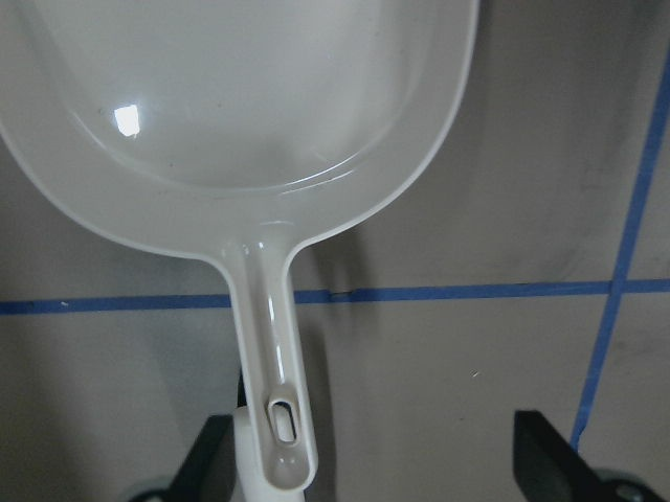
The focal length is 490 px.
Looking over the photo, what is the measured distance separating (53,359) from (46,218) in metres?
0.10

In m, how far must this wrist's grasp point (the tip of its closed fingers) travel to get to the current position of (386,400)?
0.20

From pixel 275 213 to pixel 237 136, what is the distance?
0.05m

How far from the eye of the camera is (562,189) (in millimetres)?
288

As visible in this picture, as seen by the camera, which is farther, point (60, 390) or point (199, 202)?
point (60, 390)

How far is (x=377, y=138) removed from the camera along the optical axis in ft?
0.84

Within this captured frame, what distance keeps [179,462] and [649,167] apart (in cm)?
37.9

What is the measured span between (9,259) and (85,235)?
51 millimetres

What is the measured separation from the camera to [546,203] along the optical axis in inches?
11.46

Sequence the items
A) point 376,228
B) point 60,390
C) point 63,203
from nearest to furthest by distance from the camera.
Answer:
1. point 63,203
2. point 376,228
3. point 60,390

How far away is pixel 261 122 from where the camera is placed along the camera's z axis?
26.3cm

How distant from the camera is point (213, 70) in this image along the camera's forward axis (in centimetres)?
25.1

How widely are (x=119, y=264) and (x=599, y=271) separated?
302 millimetres

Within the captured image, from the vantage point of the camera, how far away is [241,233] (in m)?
0.23

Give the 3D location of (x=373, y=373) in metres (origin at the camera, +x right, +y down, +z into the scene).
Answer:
(0.026, 0.085, 0.340)

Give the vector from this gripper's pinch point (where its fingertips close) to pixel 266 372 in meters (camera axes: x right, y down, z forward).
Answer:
(-0.047, 0.002, 0.080)

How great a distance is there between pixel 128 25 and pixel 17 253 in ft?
0.50

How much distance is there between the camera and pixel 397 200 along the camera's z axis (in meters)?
0.29

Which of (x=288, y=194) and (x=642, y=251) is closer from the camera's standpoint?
(x=288, y=194)

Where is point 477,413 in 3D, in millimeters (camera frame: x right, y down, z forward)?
(104, 119, 358)

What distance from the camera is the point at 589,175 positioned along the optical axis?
0.933 ft

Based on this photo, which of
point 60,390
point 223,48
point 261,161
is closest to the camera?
point 223,48

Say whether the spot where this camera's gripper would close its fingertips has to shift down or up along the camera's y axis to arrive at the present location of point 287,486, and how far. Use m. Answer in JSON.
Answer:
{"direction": "down", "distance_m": 0.061}

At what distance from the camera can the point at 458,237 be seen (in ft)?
0.98

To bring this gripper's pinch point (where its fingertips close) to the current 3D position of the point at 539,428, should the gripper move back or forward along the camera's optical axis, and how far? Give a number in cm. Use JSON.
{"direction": "back", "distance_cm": 2.7}

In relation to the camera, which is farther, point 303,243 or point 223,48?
point 223,48

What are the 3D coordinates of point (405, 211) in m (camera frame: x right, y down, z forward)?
(0.041, -0.024, 0.290)
